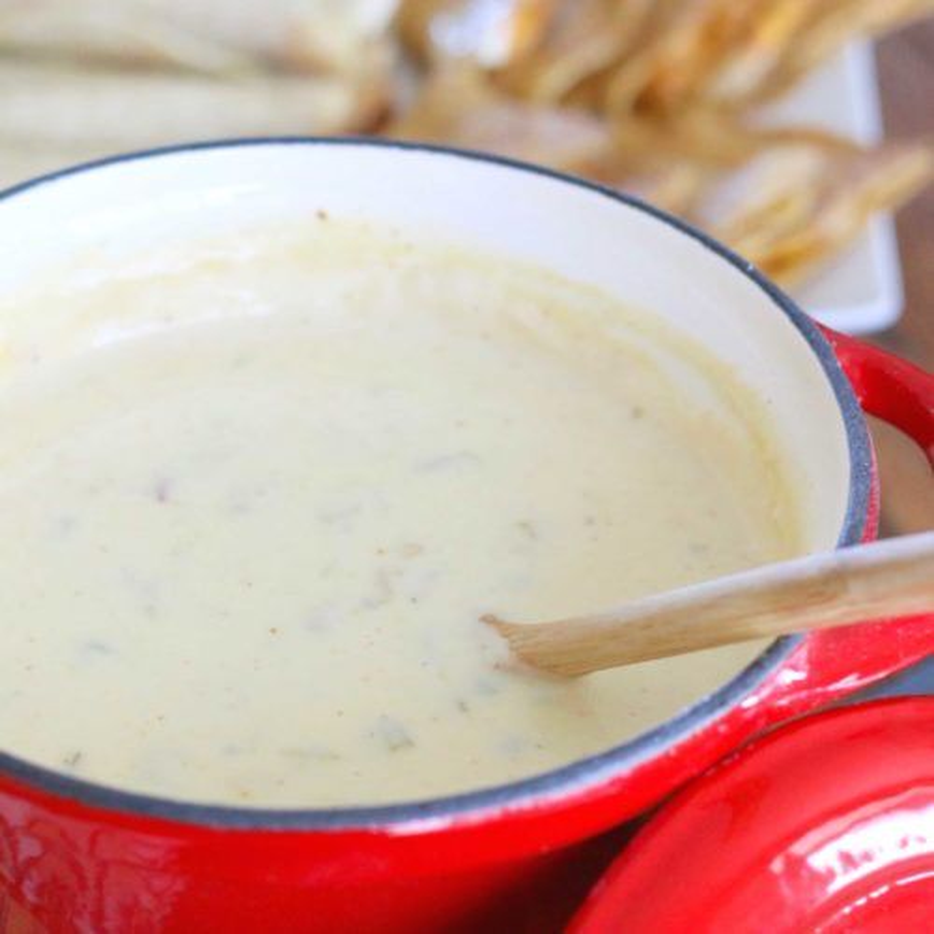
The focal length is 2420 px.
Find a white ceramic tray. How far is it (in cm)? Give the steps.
Location: (875, 253)
Edges: (837, 58), (863, 331)
Span in the image = sqrt((863 - 837)**2 + (331 - 58)**2) = 274 px
True span ~ 8.5 cm
Depth = focal length * true span / span in the image = 2420 * 8.5 / 274 = 75.1 cm
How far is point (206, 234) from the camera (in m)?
0.61
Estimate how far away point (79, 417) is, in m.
0.59
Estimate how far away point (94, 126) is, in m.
0.79
